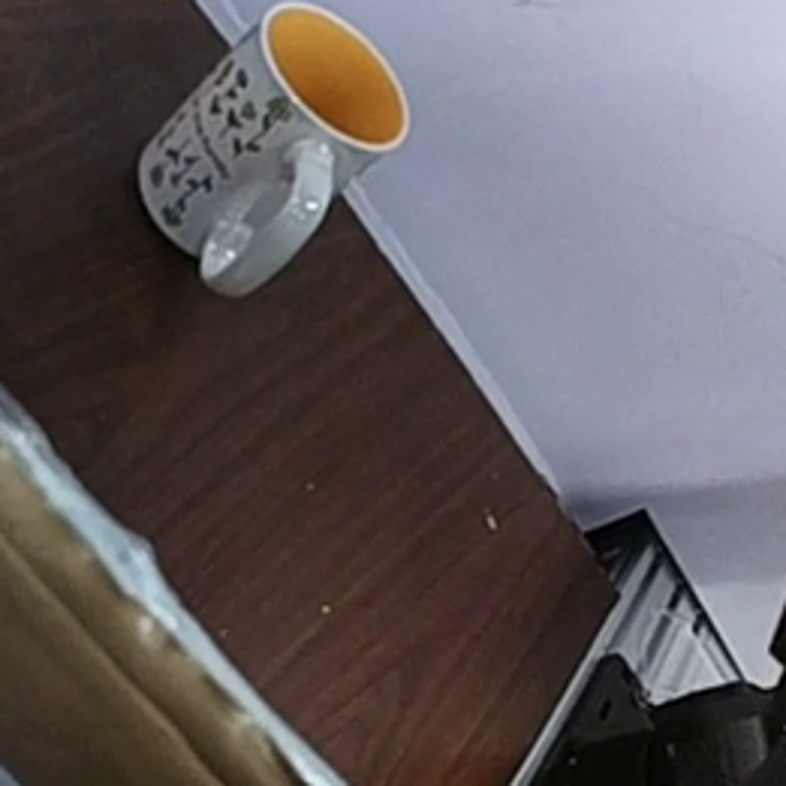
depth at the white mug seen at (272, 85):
43 cm
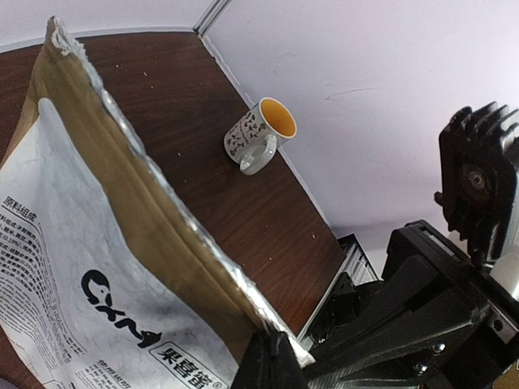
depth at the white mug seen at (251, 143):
47 cm
